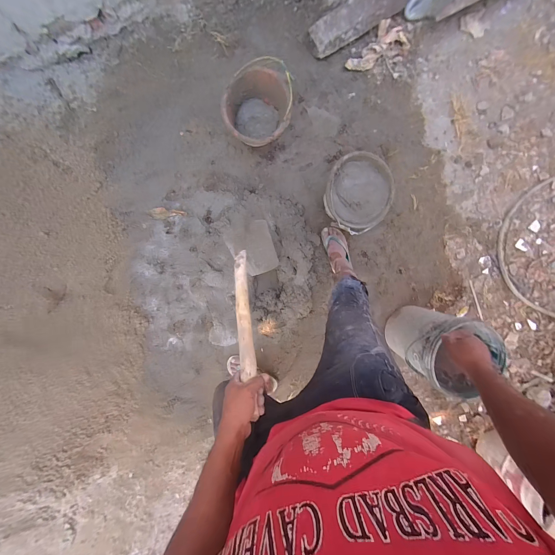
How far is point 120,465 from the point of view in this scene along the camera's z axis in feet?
4.11

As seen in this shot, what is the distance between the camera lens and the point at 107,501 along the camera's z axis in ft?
4.10

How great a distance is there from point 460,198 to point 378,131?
526mm

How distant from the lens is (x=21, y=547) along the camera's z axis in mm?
1213

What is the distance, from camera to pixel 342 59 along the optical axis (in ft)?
3.92

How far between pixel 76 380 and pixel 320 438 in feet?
4.09

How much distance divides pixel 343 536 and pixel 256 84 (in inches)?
54.82

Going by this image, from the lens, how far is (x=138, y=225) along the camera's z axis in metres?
1.20

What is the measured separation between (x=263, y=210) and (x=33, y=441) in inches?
54.88

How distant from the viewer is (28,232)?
1042mm

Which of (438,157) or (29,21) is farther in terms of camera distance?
(438,157)

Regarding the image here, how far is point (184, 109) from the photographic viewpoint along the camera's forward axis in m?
1.18

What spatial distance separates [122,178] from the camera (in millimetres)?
1176

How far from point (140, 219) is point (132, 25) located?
0.82 m

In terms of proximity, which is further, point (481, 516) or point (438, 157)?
point (438, 157)

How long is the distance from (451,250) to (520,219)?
37.7 cm

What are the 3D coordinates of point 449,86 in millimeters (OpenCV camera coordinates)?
(814, -902, 1213)

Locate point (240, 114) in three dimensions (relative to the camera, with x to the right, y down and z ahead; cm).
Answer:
(-16.9, -74.5, 117.2)

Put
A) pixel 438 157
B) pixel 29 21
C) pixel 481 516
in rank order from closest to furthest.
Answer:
pixel 481 516
pixel 29 21
pixel 438 157

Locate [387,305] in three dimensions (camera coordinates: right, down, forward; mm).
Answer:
(549, 137, 1277)

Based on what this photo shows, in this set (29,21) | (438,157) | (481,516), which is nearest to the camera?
(481,516)

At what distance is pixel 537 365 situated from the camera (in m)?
1.36

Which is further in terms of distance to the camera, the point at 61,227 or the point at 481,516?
the point at 61,227
